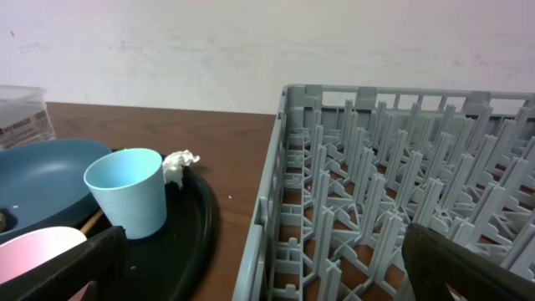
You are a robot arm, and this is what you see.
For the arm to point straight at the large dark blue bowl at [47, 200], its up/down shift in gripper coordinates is 14.3cm down.
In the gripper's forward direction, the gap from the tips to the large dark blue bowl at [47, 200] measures 22.8cm.
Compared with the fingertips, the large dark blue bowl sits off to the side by 29.7cm to the left.
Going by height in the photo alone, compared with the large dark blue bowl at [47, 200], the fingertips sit lower.
